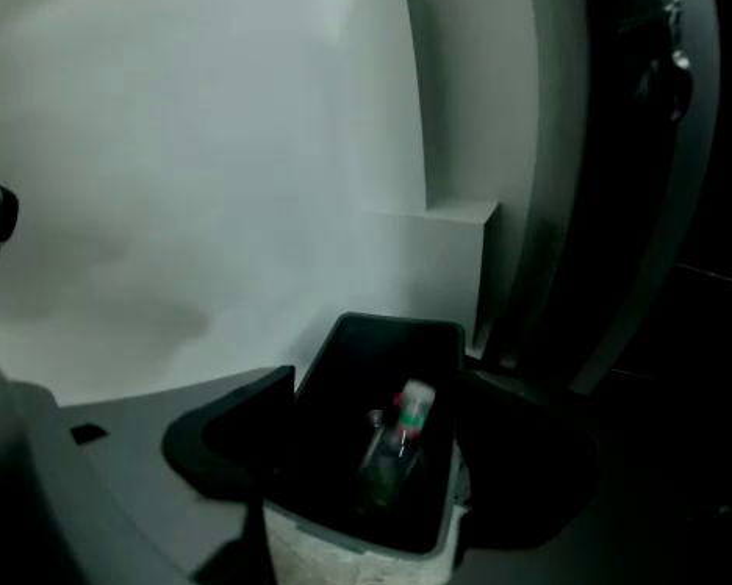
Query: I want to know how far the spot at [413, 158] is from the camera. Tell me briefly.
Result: The distance between the lens and the spot at [413, 158] is 332 mm.
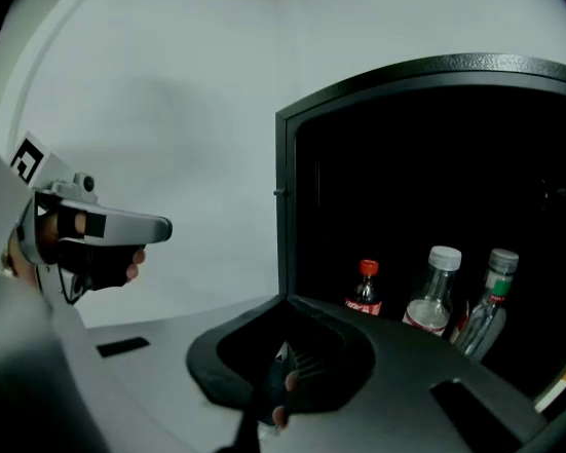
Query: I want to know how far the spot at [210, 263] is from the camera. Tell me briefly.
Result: The distance between the lens and the spot at [210, 263] is 482 mm.
